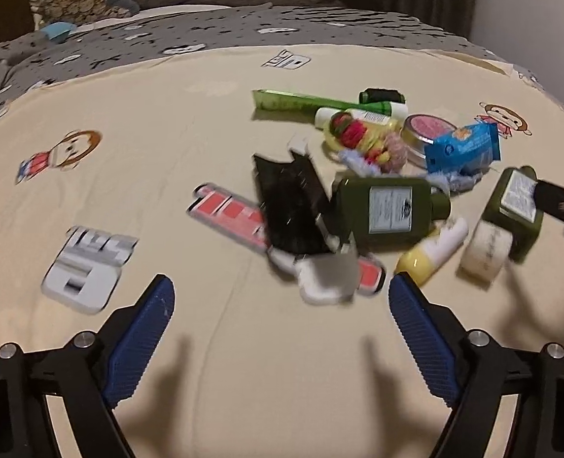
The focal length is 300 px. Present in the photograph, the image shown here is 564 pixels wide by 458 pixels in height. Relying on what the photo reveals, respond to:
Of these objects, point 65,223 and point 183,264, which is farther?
point 65,223

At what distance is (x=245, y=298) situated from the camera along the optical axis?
16.6 cm

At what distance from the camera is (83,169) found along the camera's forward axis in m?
0.252

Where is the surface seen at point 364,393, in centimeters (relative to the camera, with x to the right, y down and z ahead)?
(3.9, 8.1, 12.8)

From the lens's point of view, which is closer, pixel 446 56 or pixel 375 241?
pixel 375 241

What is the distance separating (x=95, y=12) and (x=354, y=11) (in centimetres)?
124.7

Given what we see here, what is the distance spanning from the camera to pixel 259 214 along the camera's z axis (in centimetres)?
21.0

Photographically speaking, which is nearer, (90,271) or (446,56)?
(90,271)

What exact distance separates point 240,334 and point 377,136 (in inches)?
7.33

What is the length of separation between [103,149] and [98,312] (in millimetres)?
200

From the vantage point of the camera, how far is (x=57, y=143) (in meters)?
0.291

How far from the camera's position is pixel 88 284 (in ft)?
0.539

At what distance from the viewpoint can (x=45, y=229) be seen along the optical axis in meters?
0.196

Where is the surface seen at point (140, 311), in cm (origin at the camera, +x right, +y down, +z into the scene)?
(-4.5, 2.8, 8.8)

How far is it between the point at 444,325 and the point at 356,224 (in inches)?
3.99

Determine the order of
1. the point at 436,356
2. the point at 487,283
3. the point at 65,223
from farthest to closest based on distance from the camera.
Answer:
the point at 65,223
the point at 487,283
the point at 436,356

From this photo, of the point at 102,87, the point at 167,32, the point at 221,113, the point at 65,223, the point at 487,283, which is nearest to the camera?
the point at 487,283

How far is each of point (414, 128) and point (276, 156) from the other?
0.131 m

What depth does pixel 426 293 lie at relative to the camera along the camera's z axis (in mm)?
165

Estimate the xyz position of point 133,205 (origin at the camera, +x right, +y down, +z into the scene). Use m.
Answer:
(-0.114, -0.016, 0.215)

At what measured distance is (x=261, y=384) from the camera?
13.3 cm

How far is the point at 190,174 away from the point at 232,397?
176mm

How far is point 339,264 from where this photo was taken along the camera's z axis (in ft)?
0.592
